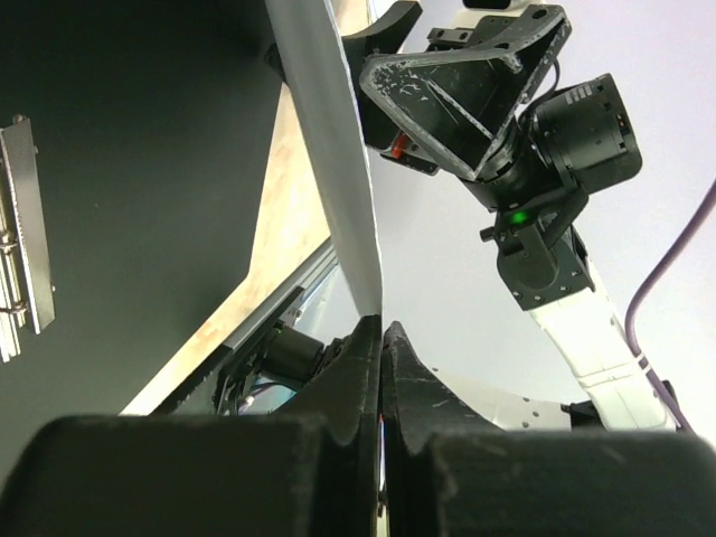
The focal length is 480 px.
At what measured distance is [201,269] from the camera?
0.320 m

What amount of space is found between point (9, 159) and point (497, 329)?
0.767 meters

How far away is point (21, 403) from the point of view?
20.6 centimetres

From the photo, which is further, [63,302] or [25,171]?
[63,302]

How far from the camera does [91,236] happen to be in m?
0.202

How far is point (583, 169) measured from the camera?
33.3 centimetres

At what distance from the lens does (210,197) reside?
288mm

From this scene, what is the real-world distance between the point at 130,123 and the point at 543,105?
25.5 centimetres

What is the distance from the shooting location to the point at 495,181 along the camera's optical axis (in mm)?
344

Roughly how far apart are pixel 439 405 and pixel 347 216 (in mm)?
61

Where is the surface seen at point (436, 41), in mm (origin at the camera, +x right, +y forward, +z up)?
(53, 318, 150)

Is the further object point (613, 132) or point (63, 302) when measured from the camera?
point (613, 132)

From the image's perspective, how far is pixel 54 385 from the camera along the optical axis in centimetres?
22.1

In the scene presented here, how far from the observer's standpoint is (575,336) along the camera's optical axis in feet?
1.305

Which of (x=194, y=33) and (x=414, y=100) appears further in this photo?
(x=414, y=100)

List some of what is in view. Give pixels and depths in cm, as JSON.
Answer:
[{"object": "sheet", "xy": [339, 168], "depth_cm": 11.7}]

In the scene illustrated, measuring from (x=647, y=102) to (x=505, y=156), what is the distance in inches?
16.99

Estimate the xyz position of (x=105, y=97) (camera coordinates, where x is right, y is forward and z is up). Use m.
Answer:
(-0.090, 0.176, 0.061)
